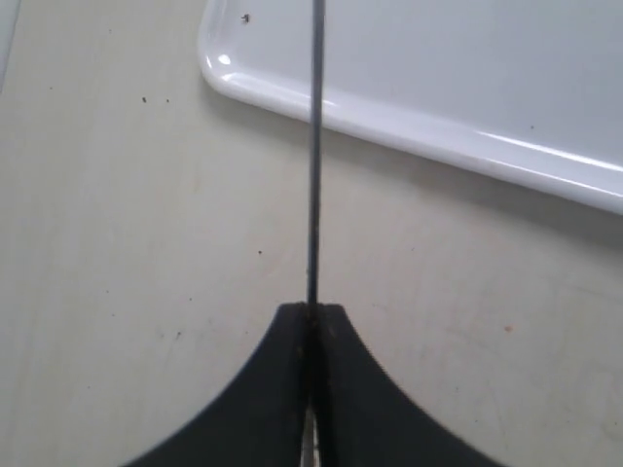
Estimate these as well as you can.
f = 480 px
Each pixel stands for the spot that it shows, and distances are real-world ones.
Question: Based on this photo, what's the distance between the spot at (85, 200) and the spot at (552, 22)?
Answer: 28.4 cm

Question: Camera distance of the spot at (473, 382)?
Answer: 20.0 cm

Question: i need the depth for the spot at (519, 315)
Answer: 19.3 cm

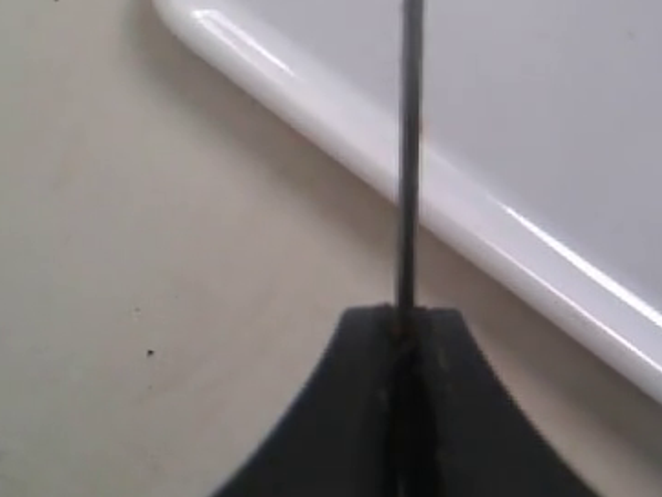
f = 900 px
Question: Based on this photo, what's the distance between the spot at (156, 159) and the spot at (580, 143)?
Answer: 11.9 cm

Question: Camera distance of the spot at (640, 483)?
Answer: 21.4 cm

Question: i need the depth for the spot at (580, 143)
Answer: 22.5 cm

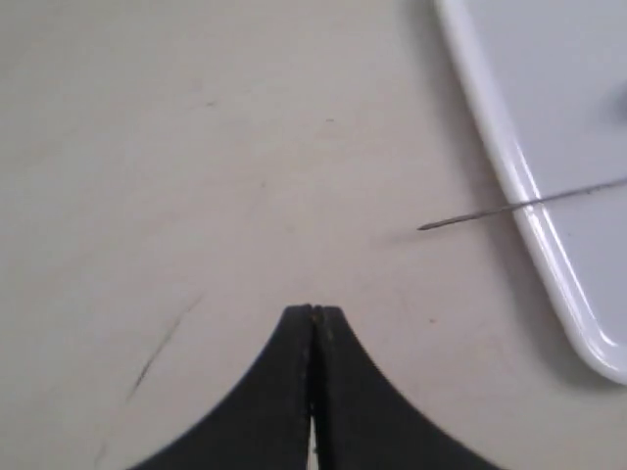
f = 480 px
Question: Based on this photo, what's the distance between the spot at (21, 201) and the spot at (17, 373)?
Answer: 9.8 cm

Question: Camera distance of the spot at (17, 373)?
Answer: 27.4 cm

Question: i need the depth for the spot at (279, 140)
Answer: 27.2 cm

